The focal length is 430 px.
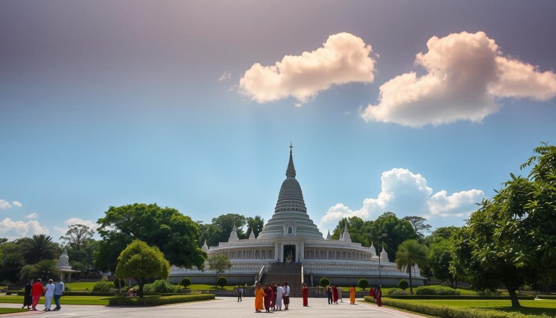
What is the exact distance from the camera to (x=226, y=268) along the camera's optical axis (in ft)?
212

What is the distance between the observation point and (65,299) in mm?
40656

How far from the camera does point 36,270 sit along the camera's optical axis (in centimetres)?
7325

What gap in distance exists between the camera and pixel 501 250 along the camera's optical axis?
81.9ft

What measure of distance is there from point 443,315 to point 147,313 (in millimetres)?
17168

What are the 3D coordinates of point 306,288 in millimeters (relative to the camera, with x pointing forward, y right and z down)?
(36000, 2363, 10758)

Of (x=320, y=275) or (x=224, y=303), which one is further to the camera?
(x=320, y=275)

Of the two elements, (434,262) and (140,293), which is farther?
(434,262)

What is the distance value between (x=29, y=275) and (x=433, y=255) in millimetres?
67689

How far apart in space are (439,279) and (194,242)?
132 ft

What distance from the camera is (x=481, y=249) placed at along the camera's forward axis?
29.3m

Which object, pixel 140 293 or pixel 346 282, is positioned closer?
pixel 140 293

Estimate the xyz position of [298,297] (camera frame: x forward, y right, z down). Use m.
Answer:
(54.44, 2.55, 17.29)

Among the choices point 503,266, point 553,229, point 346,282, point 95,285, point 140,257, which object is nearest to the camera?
point 553,229

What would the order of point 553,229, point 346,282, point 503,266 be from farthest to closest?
point 346,282 → point 503,266 → point 553,229

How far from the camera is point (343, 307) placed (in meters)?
34.0

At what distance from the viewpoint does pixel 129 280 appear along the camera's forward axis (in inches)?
2832

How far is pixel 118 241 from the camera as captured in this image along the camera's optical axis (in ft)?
179

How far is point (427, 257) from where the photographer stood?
6206 cm

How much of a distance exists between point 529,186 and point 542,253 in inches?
134

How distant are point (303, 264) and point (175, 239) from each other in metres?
24.4

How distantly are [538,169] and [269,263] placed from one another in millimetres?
53392

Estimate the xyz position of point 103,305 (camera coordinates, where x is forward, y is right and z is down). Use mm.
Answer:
(34250, -13768, 11519)
